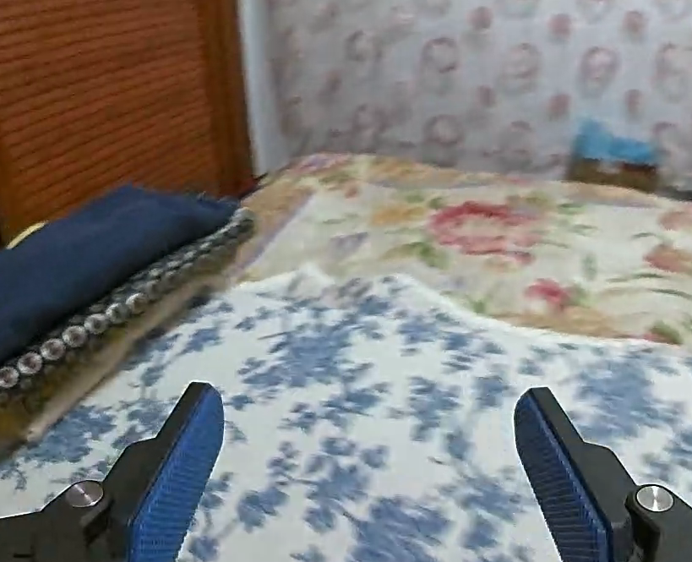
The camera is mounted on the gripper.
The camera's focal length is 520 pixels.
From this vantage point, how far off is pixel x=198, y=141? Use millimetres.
1264 millimetres.
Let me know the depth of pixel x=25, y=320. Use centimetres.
29.2 centimetres.
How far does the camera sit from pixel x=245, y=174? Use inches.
58.7 inches.
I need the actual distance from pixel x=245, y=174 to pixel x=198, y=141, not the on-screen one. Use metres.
0.245 metres.
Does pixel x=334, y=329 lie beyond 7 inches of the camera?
Yes.
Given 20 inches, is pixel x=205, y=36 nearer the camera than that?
No.
